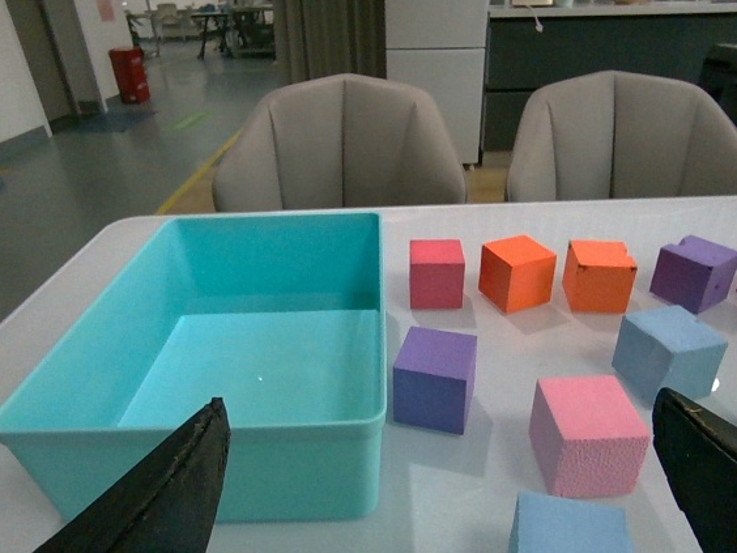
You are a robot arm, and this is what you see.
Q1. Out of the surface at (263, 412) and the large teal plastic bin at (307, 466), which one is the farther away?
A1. the surface at (263, 412)

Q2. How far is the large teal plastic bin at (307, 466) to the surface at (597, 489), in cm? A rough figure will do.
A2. 21 cm

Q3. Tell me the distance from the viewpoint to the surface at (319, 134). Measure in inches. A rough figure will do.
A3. 41 in

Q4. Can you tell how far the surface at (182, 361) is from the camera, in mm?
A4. 523 mm

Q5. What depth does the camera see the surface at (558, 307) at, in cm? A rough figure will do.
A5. 58 cm

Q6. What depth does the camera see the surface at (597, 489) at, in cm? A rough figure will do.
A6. 36 cm

